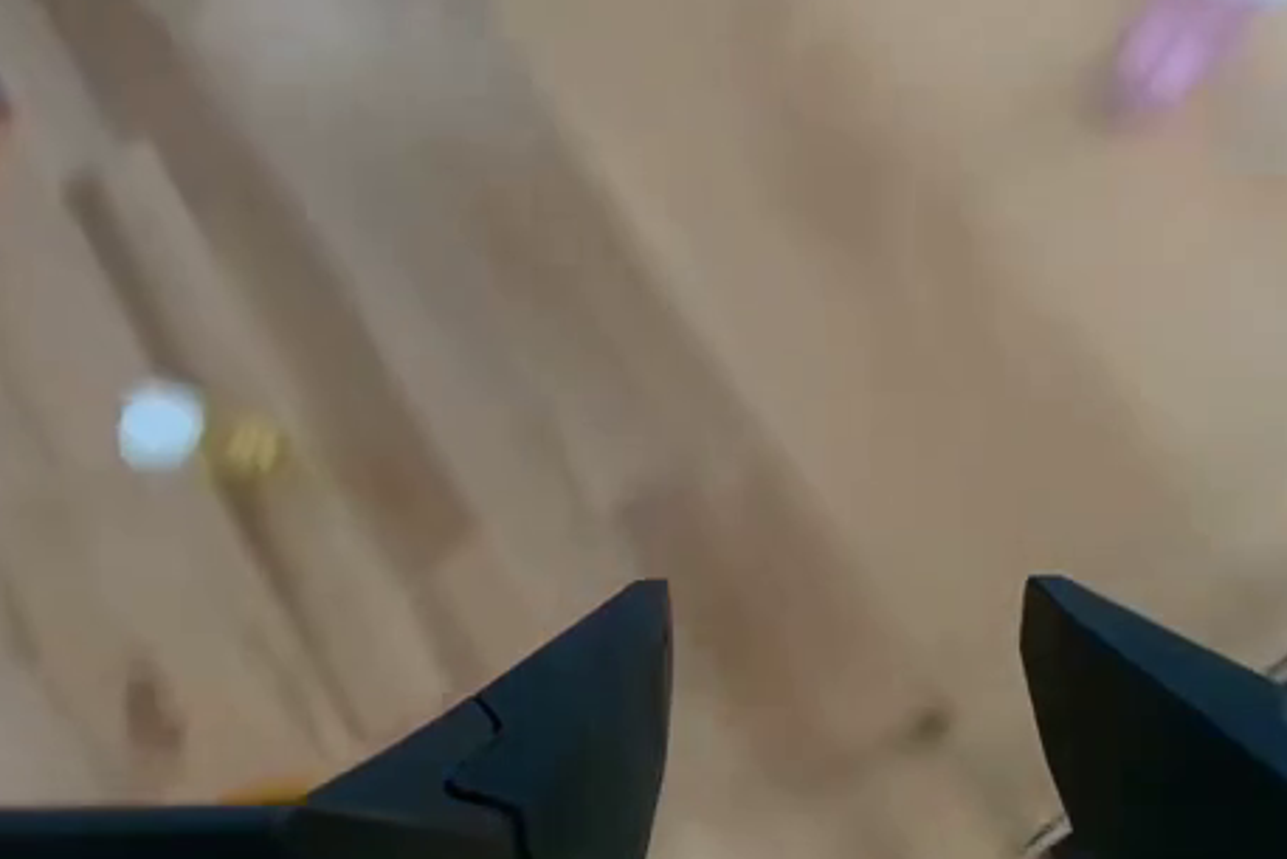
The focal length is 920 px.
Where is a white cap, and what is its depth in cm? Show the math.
Location: (167, 409)
Edges: (119, 425), (204, 425)
Apparent size = 204 - 119 = 85 px
Real size ≈ 2.9 cm
Depth = focal length * real size / apparent size = 920 * 2.9 / 85 = 31.4 cm
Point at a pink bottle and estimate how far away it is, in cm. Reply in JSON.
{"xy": [1212, 18], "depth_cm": 19.6}
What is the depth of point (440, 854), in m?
0.048
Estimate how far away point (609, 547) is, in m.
0.366
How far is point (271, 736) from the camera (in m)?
0.358
